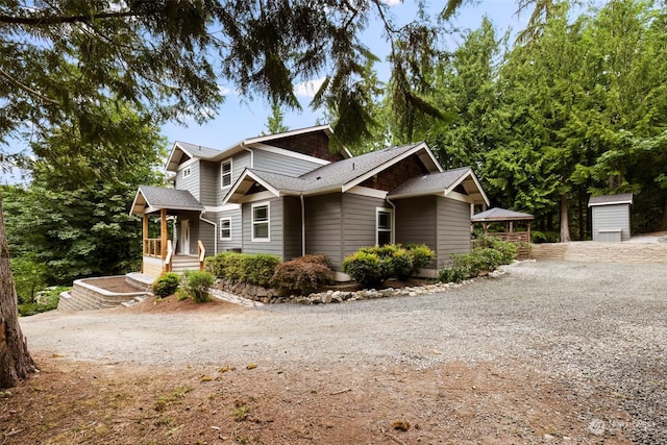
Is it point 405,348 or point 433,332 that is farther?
point 433,332

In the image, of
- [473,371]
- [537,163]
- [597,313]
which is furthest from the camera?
[537,163]

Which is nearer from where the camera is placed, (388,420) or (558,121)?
(388,420)

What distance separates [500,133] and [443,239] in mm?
16474

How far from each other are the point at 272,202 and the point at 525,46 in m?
7.92

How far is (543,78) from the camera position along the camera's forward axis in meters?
21.8

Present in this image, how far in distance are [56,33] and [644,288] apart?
1261cm

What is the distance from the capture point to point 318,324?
556cm

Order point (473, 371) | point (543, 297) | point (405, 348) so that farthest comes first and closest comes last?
point (543, 297)
point (405, 348)
point (473, 371)

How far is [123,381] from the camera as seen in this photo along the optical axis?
3.01 meters

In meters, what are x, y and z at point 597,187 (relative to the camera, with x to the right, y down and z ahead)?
(19.16, -2.57, 21.73)

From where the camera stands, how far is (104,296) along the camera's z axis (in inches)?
412

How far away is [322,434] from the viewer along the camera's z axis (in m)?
2.02

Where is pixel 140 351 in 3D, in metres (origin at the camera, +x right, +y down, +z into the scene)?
(-2.80, 1.87, 4.34)

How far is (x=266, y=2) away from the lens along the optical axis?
2889 millimetres

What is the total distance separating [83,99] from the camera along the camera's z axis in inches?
155

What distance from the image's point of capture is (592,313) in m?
5.52

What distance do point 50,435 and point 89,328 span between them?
5272mm

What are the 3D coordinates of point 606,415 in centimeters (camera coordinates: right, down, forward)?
(210, 149, 231)

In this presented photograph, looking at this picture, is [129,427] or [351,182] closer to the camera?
[129,427]

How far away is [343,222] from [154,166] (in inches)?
698

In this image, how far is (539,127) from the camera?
2169 cm

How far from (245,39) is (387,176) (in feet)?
26.9
